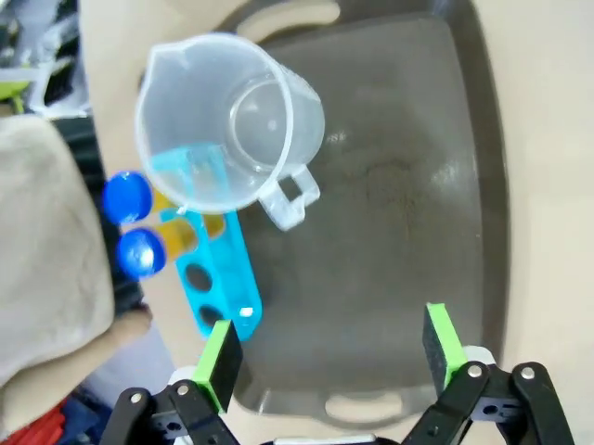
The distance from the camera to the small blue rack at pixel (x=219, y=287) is 10.4 inches.
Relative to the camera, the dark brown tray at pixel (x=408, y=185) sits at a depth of 10.2 inches.
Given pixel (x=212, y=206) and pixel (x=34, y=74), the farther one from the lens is pixel (x=34, y=74).
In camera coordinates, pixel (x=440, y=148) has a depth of 9.6 inches.
